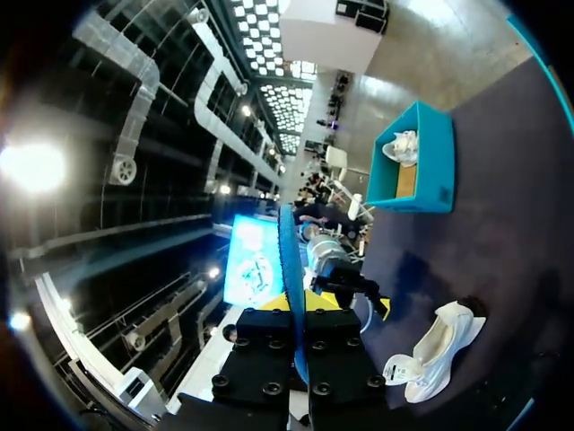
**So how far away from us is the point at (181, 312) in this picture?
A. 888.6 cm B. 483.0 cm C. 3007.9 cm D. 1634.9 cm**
B. 483.0 cm

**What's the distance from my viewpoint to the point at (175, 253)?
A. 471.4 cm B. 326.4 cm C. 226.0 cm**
A. 471.4 cm

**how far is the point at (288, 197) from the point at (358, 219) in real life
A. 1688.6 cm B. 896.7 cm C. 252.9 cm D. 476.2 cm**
D. 476.2 cm

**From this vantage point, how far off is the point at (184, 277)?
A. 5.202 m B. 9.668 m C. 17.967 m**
A. 5.202 m

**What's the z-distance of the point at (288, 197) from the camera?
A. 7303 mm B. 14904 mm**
A. 7303 mm

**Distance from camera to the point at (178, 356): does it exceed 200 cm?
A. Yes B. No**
A. Yes

